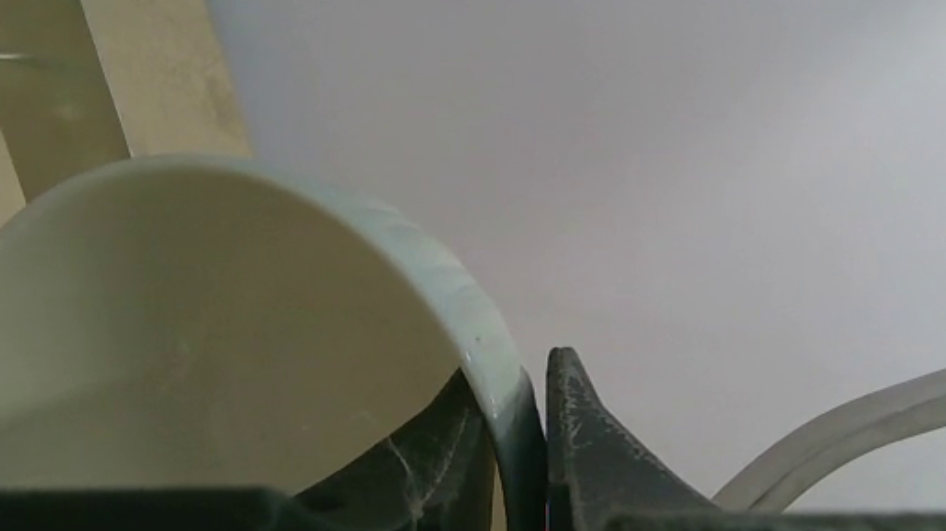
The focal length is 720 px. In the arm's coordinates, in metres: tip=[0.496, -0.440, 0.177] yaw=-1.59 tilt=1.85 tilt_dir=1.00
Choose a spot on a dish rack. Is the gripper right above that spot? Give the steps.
Dish rack: at (30, 33)
Spot straight below the gripper: (340, 424)
Error right in the picture ≈ -0.121 m
Error up in the picture ≈ 0.020 m
Picture right, in the arm's axes = (cos(yaw), sin(yaw)) = (cos(-1.59), sin(-1.59)) = (-0.019, -1.000)
Picture up, in the arm's axes = (-sin(yaw), cos(yaw)) = (1.000, -0.019)
Move = error right * picture right + error up * picture up = -0.121 * (-0.019, -1.000) + 0.020 * (1.000, -0.019) = (0.022, 0.121) m
Goal = tip + move = (0.496, -0.440) + (0.022, 0.121) = (0.518, -0.319) m
Length of the move = sqrt(0.022^2 + 0.121^2) = 0.123 m
Lined up (within 0.02 m)? 0.123 >= 0.02, so no
